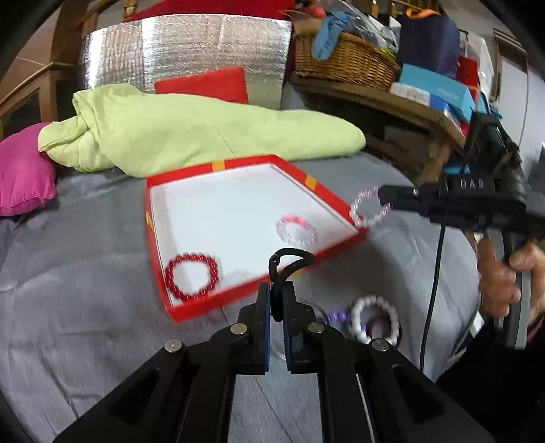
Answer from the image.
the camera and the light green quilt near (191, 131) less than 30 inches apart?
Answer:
Yes
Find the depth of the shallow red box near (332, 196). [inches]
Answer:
12.3 inches, roughly.
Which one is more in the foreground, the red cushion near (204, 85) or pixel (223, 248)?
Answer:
Pretty sure it's pixel (223, 248).
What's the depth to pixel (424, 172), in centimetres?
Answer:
I'd say 61.7 centimetres.
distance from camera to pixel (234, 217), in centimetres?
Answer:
Close to 29.1 centimetres.
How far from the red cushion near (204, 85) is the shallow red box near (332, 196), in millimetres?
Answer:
That's roughly 807 millimetres.
